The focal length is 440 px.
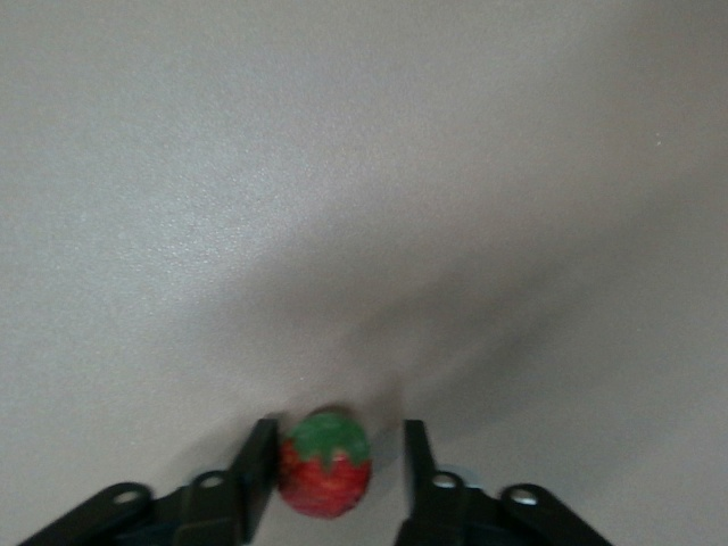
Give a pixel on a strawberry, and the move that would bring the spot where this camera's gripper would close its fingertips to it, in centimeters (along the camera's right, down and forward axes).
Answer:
[328,468], offset (-0.2, -0.2, -2.5)

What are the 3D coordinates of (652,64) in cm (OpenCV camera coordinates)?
(10.7, -8.0, 16.4)

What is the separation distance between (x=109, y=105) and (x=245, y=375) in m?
0.102

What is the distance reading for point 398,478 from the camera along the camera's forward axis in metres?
0.164

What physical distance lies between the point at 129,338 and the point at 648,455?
20.2 centimetres

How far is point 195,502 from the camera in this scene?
10.6cm

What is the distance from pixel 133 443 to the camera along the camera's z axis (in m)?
0.154

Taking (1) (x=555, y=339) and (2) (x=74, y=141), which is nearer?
(2) (x=74, y=141)

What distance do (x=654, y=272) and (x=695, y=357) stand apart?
39 mm

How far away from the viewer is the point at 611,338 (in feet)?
0.555

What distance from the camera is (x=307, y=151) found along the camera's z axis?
0.154m

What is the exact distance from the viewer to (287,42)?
15.0 centimetres

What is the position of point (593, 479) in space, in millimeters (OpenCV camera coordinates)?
(89, 79, 172)

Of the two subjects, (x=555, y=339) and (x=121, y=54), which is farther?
(x=555, y=339)

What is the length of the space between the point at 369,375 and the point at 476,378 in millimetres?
40

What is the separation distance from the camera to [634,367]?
0.560 feet

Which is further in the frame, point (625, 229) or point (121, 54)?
point (625, 229)

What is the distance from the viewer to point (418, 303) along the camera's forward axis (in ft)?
0.528
